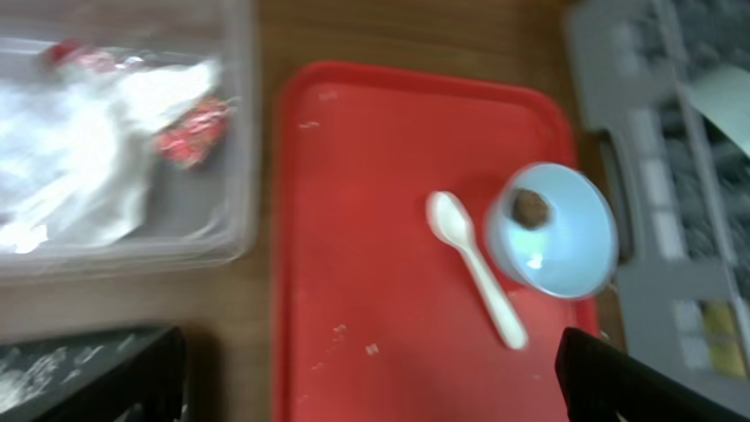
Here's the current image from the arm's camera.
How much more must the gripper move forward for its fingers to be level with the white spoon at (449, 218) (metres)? 0.238 metres or so.
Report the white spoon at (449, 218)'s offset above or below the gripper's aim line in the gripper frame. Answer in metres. It's 0.086 metres down.
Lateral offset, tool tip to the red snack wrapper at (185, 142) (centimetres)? Probably 14.5 centimetres to the left.
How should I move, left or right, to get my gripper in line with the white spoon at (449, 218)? Right!
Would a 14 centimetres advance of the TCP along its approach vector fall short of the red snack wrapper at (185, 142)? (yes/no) yes
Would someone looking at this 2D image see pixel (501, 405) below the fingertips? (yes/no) Yes.
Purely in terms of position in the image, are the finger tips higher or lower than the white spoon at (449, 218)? The finger tips are lower in the image.
